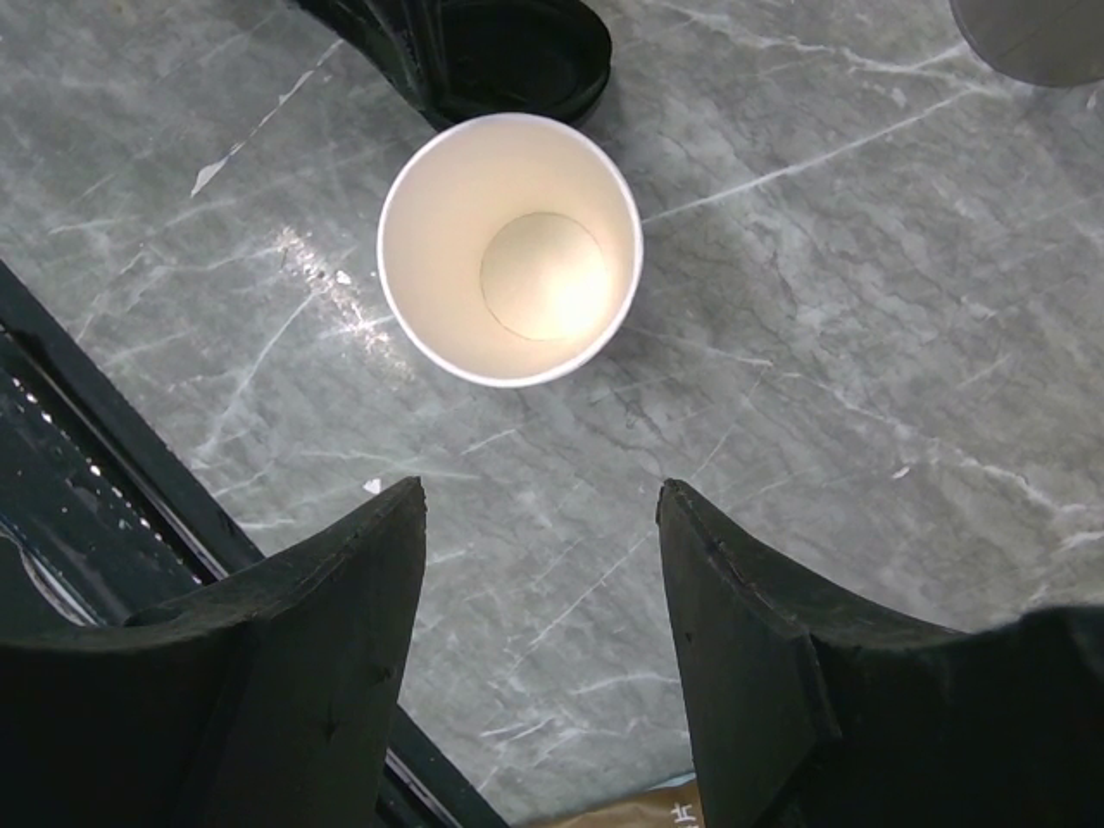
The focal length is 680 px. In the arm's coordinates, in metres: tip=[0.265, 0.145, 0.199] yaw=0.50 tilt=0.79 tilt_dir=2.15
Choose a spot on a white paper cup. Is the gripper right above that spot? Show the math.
White paper cup: pixel (511, 240)
Spot straight below the gripper: (591, 411)
Gap right in the picture ~ -0.038 m
Gap up in the picture ~ 0.083 m
Picture right, in the arm's axes = (cos(yaw), sin(yaw)) = (cos(0.50), sin(0.50)) = (0.878, 0.479)
Picture up, in the arm's axes = (-sin(yaw), cos(yaw)) = (-0.479, 0.878)
Move = gap right * picture right + gap up * picture up = -0.038 * (0.878, 0.479) + 0.083 * (-0.479, 0.878) = (-0.073, 0.055) m
Goal = tip + move = (0.265, 0.145) + (-0.073, 0.055) = (0.192, 0.200) m
Distance to move = sqrt((-0.073)**2 + 0.055**2) = 0.091 m
Lined up (within 0.02 m)? 0.091 >= 0.02, so no
